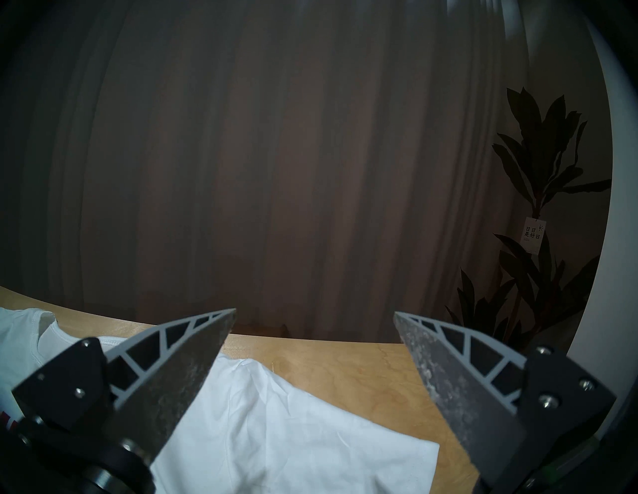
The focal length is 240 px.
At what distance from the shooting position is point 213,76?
777 millimetres

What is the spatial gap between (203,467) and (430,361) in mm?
199

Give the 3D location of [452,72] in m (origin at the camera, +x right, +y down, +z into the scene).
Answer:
(0.573, -0.727, 0.883)

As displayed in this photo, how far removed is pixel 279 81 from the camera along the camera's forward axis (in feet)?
2.685

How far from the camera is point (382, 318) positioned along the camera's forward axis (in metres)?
1.052

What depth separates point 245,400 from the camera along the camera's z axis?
0.225 meters

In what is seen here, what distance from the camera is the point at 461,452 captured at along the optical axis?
20.0 centimetres

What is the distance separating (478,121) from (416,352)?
4.030 ft

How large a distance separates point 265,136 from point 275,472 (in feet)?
2.983

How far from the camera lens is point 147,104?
746 millimetres

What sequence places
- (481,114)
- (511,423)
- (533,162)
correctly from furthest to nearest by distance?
(481,114) → (533,162) → (511,423)

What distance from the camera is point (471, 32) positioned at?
861 millimetres

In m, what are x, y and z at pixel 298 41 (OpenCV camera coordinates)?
(-0.063, -0.747, 0.796)

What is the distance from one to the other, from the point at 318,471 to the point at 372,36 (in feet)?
3.949

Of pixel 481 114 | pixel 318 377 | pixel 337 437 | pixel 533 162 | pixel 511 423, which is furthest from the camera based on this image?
pixel 481 114

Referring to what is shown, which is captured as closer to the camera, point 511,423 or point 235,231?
point 511,423

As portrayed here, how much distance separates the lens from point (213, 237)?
89.9 centimetres

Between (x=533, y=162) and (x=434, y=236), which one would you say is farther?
(x=434, y=236)

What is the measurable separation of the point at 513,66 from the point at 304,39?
1.055 metres

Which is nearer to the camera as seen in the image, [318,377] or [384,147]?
[318,377]

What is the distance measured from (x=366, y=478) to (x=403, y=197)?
925mm

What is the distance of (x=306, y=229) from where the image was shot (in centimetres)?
93.9

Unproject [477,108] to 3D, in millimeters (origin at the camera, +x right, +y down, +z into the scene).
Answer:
(705, -597, 932)
